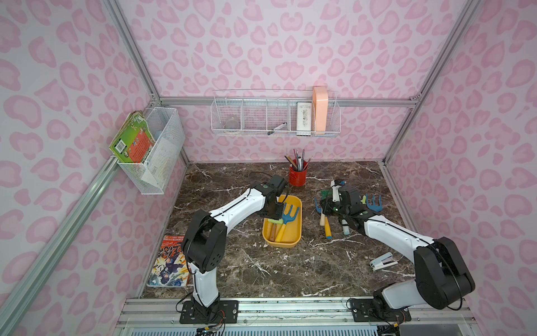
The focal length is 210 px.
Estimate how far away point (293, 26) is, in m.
0.78
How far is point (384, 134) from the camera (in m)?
1.14
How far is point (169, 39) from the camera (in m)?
0.79
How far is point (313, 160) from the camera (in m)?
1.26
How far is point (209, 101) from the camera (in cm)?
93.3
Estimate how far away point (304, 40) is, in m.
0.81
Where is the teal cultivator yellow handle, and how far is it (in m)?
(374, 207), 1.037 m
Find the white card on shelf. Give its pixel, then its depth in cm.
(304, 110), 93.7 cm
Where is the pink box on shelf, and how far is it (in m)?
(320, 93), 0.836 m
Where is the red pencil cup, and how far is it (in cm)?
(297, 174), 107.1 cm
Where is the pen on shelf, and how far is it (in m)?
(284, 124), 1.007 m
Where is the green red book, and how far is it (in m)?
(133, 142), 0.734 m
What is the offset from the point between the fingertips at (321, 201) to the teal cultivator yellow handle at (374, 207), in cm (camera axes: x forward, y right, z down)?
12.4, 28.9, 4.0
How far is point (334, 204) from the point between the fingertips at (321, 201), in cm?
11.4
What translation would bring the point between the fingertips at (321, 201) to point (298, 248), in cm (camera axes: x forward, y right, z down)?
-0.9, -10.0, 20.1
